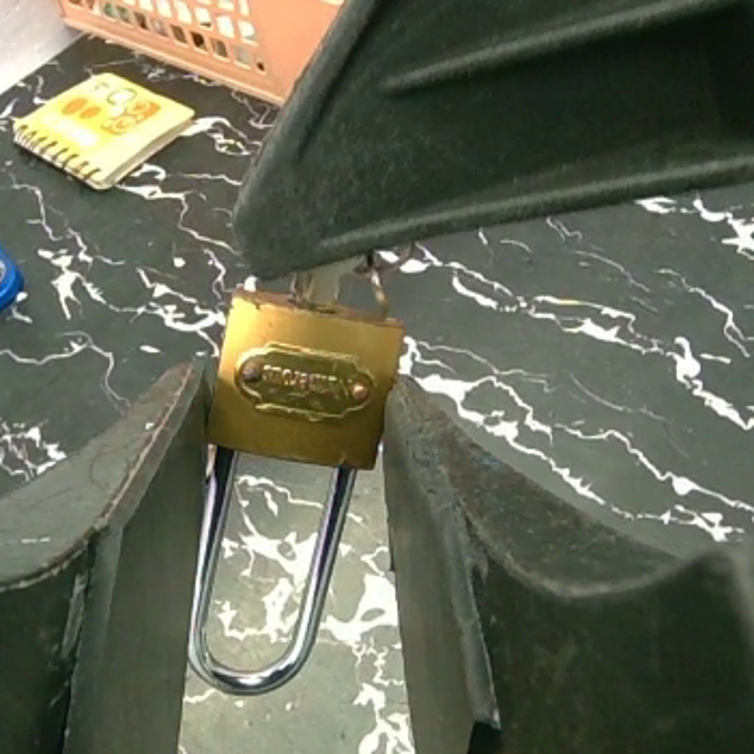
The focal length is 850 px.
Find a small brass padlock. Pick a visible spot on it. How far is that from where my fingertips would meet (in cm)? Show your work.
Where the fingertips would meet: at (294, 396), depth ≈ 14.9 cm
Small brass padlock: at (308, 370), depth ≈ 13.5 cm
Ahead = object depth - fingertip depth = 13.5 - 14.9 = -1.4 cm
Right of the fingertips ≈ 0.2 cm
Down from the fingertips ≈ -0.6 cm
Total distance = √(ahead² + right² + down²) = √((-1.4)² + 0.2² + (-0.6)²) = 1.5 cm
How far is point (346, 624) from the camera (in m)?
0.307
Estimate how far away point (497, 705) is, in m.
0.063
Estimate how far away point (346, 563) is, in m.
0.322
